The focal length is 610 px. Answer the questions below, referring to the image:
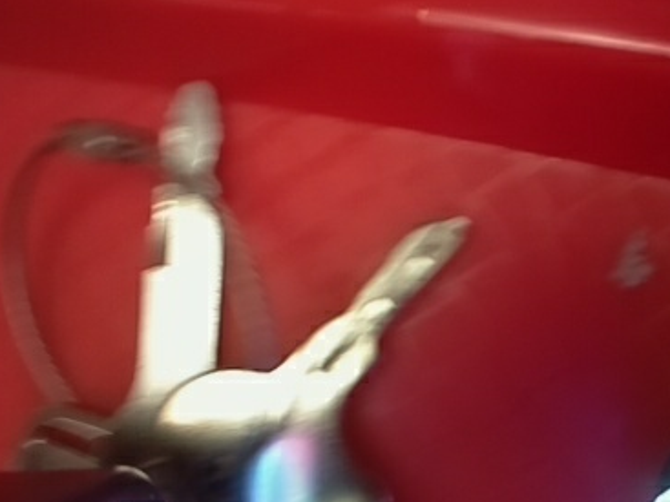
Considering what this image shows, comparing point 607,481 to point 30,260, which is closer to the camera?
point 607,481

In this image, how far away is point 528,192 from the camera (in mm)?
85

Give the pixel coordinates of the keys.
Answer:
(267, 446)

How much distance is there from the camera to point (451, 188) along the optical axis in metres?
0.086

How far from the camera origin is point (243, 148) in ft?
0.310

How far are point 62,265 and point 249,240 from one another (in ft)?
0.126

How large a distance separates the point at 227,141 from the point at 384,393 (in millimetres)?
45

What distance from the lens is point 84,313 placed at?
0.348 feet

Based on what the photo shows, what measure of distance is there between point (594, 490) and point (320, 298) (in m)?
0.048

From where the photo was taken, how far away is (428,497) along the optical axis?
0.272ft

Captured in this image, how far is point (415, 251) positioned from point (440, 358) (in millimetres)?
16

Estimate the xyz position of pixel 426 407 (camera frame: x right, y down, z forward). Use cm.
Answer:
(1.3, 2.2, 8.4)

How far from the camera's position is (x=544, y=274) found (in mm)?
84

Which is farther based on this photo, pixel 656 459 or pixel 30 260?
pixel 30 260

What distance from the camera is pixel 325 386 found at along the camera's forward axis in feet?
0.279

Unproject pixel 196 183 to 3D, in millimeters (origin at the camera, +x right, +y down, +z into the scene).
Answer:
(-21, -10, 95)

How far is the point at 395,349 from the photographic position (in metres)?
0.085
